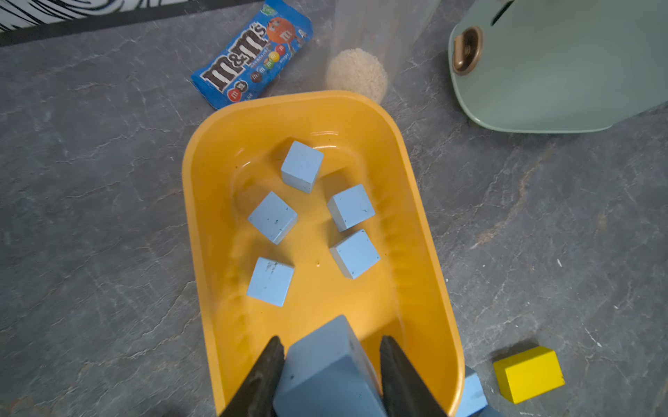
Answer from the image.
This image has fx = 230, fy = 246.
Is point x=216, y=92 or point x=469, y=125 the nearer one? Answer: Point x=216, y=92 is closer to the camera.
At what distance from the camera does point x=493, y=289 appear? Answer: 25.0 cm or so.
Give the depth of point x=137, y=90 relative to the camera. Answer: The depth is 22.6 cm.
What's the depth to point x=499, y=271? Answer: It's 25.4 cm away.
